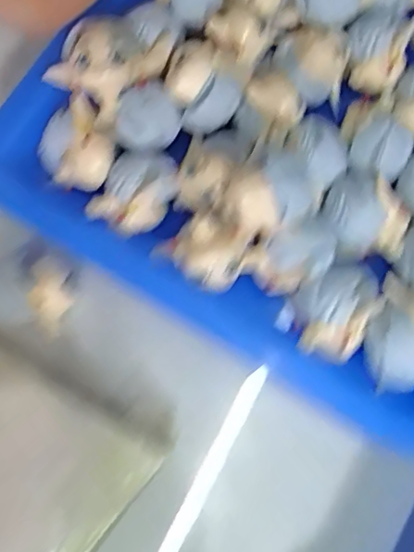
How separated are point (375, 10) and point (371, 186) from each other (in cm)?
6.7

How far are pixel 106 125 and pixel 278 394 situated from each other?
0.341 ft

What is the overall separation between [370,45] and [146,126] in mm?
84

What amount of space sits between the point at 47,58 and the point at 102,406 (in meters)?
0.113

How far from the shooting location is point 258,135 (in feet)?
0.567

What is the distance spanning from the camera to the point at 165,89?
0.583ft

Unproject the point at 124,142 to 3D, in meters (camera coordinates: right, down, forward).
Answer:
(-0.027, -0.045, 0.179)

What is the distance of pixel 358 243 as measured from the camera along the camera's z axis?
6.91 inches

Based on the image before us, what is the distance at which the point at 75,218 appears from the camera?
178mm

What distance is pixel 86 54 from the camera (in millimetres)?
160

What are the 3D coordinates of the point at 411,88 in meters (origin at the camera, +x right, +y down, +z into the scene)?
(0.071, -0.065, 0.177)

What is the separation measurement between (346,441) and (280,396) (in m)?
0.024

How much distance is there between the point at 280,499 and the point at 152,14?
163 mm

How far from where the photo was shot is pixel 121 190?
177 mm

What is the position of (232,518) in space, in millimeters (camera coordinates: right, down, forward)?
(9, 74, 190)

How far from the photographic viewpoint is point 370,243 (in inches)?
6.89

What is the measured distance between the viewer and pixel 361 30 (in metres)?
0.179

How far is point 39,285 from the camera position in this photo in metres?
0.179
